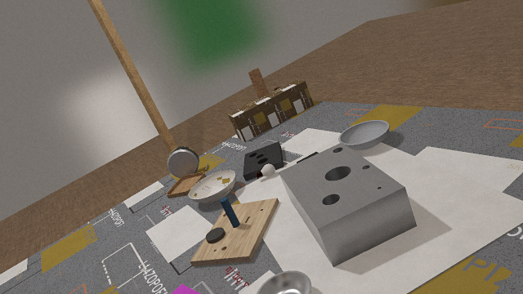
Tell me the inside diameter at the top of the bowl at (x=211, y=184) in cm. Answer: 11.4
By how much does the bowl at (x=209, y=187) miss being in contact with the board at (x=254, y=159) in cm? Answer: 1.8
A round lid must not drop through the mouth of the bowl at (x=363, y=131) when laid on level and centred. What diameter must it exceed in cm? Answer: 9.9
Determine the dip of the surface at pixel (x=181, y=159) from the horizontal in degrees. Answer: 90
